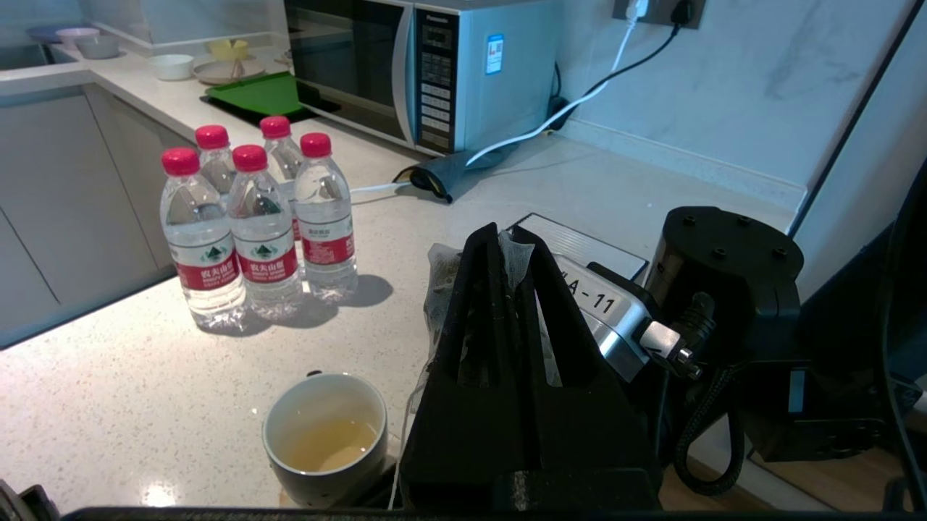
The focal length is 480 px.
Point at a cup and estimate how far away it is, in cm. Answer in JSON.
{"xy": [333, 399], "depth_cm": 39.1}
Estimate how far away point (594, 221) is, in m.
0.791
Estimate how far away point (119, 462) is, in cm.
41.8
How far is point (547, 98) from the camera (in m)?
0.992
